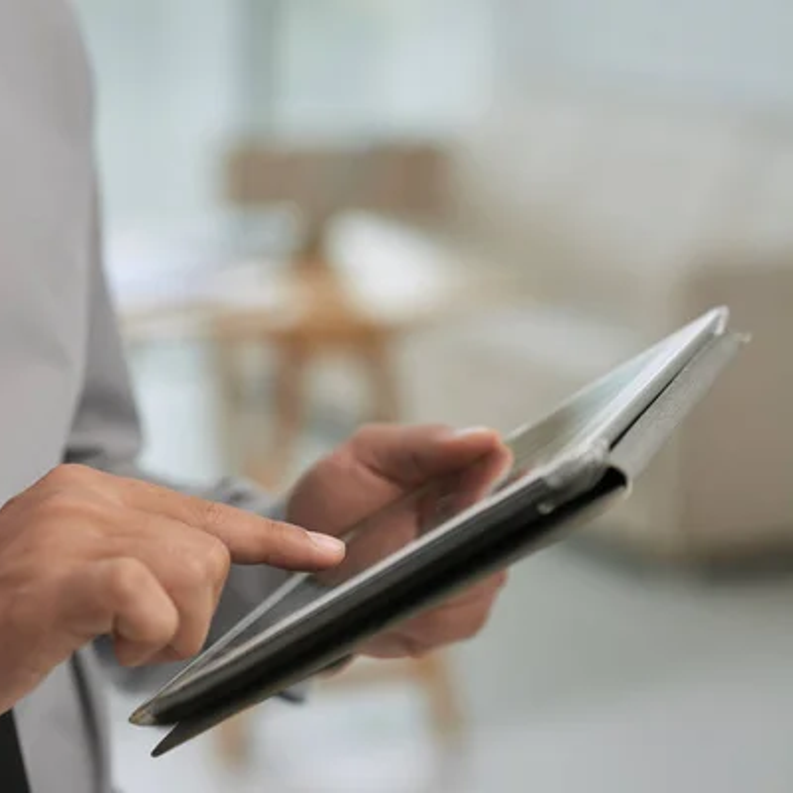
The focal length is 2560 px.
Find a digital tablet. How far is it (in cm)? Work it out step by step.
Location: (453, 534)
Endpoints: (143, 724), (738, 343)
Size in pixels = sqrt((738 - 143)**2 + (724 - 343)**2) = 707 px
Physical size ~ 23.9 cm
Depth = focal length * physical size / size in pixels = 2560 * 23.9 / 707 = 86.5 cm
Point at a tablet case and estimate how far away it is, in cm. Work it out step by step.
Location: (534, 530)
Endpoints: (153, 756), (742, 339)
Size in pixels = sqrt((742 - 153)**2 + (756 - 339)**2) = 722 px
Physical size ~ 24.6 cm
Depth = focal length * physical size / size in pixels = 2560 * 24.6 / 722 = 87.2 cm
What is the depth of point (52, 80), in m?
1.262
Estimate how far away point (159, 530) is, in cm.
89.5
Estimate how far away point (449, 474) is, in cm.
118.1
